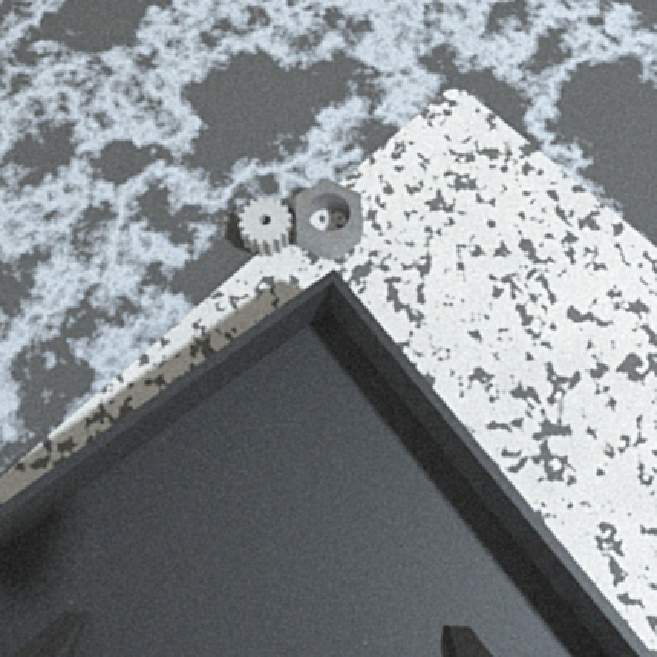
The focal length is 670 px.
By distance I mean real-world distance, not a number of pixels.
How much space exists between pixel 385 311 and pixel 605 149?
18.2 centimetres

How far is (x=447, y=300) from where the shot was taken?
1.290ft

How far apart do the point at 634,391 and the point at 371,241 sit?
172mm

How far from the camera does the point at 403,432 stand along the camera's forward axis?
368 mm

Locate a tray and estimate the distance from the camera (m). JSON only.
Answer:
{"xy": [287, 556], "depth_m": 0.348}

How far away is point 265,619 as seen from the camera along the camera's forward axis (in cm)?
33.9

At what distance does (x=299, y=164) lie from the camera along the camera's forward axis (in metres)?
0.42

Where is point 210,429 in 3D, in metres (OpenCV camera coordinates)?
(-0.063, 0.054, 0.365)

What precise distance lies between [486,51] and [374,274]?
0.593ft

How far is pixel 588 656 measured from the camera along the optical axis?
33.9 centimetres

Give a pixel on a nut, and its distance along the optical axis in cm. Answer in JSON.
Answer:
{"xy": [328, 201], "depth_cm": 39.8}

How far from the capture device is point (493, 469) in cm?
31.8

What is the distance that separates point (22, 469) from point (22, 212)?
0.500 feet

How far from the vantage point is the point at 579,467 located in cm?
36.8

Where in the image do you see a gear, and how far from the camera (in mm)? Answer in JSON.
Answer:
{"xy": [265, 227], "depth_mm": 383}

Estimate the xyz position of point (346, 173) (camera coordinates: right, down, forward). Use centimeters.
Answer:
(1.2, -9.6, 41.7)

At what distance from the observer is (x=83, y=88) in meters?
0.43
